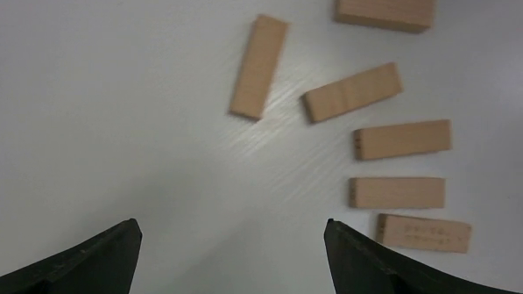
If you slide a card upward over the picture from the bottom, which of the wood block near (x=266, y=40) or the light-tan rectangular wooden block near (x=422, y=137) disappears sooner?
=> the light-tan rectangular wooden block
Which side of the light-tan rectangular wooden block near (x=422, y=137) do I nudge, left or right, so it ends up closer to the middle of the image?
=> right
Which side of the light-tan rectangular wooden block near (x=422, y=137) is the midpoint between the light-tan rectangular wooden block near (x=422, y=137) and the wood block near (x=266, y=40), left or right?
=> left
